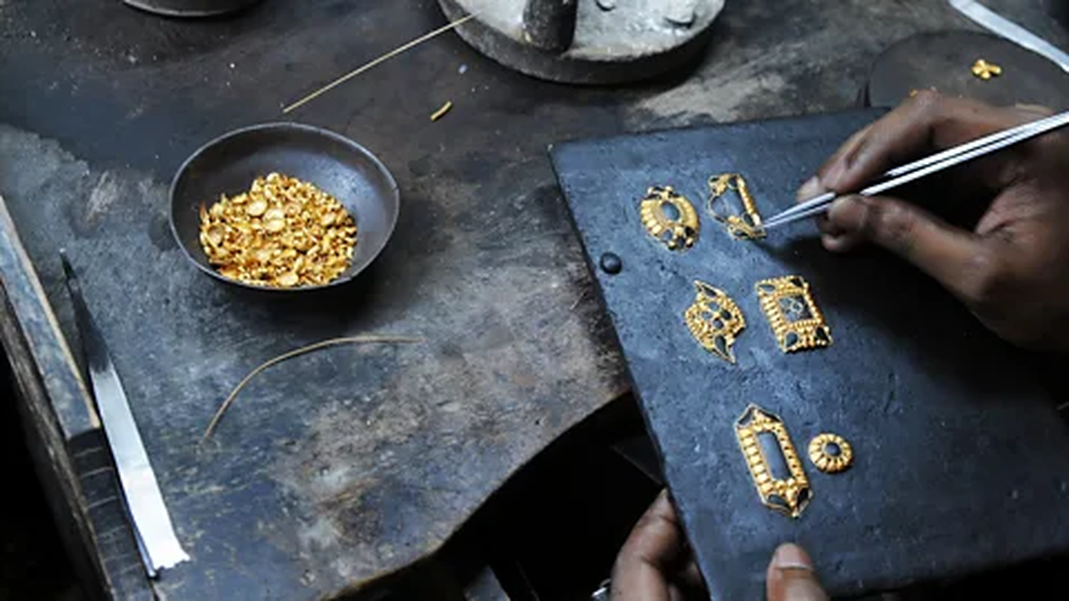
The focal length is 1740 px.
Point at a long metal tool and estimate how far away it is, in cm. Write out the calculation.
Location: (125, 444)
Edge pixels: (61, 252), (165, 566)
Apparent span = sqrt((165 - 61)^2 + (566 - 252)^2) = 331 px
Real span: about 12.4 cm
Depth = focal length * real span / apparent span = 1740 * 12.4 / 331 = 65.2 cm
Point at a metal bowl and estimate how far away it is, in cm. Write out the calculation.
Location: (297, 163)
Edge pixels: (174, 181), (399, 194)
Apparent span = sqrt((399 - 174)^2 + (194 - 181)^2) = 225 px
Real span: about 9.6 cm
Depth = focal length * real span / apparent span = 1740 * 9.6 / 225 = 74.2 cm
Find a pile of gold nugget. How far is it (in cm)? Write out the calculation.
Location: (279, 234)
Edge pixels: (201, 232), (355, 237)
Apparent span = sqrt((355 - 201)^2 + (237 - 232)^2) = 154 px
Real span: about 6.4 cm
Depth = focal length * real span / apparent span = 1740 * 6.4 / 154 = 72.3 cm
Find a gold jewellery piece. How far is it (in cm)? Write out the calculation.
Location: (760, 466)
Edge pixels: (749, 406), (796, 517)
Apparent span = sqrt((796 - 749)^2 + (517 - 406)^2) = 121 px
Real span: about 4.6 cm
Depth = focal length * real span / apparent span = 1740 * 4.6 / 121 = 66.1 cm
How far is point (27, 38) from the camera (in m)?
0.781
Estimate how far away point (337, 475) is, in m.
0.668
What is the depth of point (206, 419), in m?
0.673
